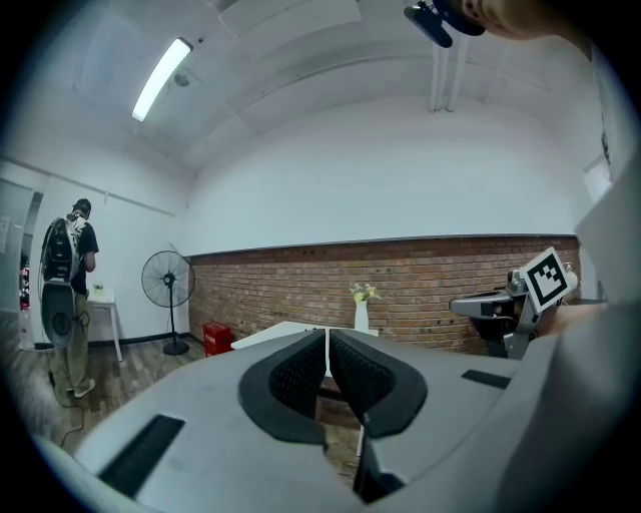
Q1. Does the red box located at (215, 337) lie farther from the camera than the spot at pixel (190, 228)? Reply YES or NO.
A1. NO.

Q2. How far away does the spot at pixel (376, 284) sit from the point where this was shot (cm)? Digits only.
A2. 114.1

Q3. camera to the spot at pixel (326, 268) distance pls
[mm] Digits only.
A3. 1301

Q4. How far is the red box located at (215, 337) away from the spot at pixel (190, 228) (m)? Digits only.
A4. 1.801

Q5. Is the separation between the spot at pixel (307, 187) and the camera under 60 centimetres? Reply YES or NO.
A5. NO.

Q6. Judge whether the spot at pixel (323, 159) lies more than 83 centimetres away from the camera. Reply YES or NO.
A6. YES.

